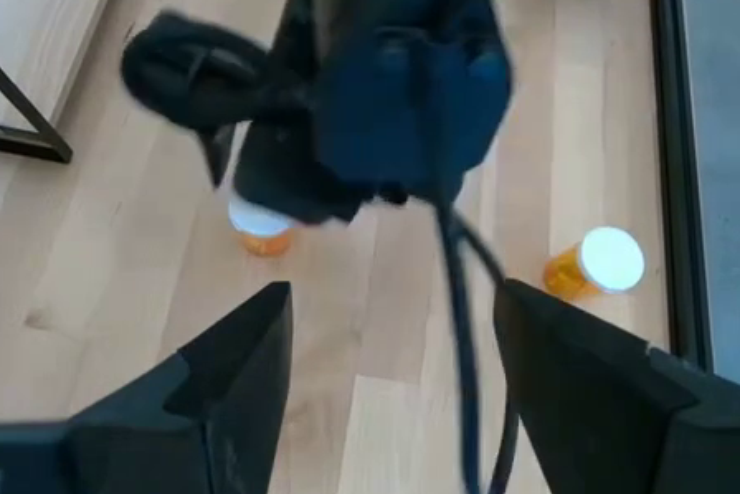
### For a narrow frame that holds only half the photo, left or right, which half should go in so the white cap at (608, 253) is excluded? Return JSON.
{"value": "left"}

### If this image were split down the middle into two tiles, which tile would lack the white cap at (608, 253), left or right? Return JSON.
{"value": "left"}

